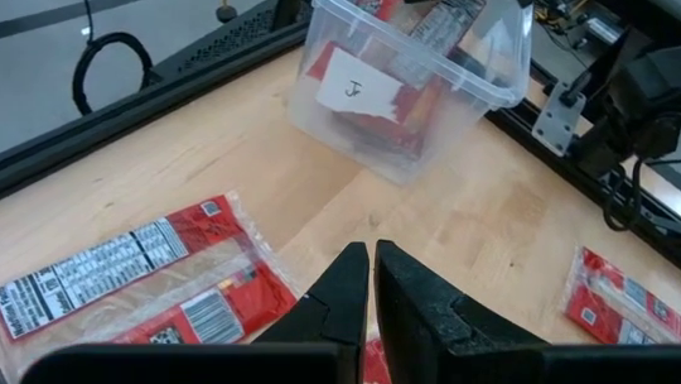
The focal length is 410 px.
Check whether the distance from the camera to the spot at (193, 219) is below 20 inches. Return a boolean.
True
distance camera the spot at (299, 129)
About 16.0 inches
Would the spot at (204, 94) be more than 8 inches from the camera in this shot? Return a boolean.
True
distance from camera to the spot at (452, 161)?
About 18.4 inches
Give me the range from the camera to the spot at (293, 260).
About 12.8 inches
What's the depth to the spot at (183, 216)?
About 11.9 inches
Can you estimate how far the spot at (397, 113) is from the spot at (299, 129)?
About 4.3 inches
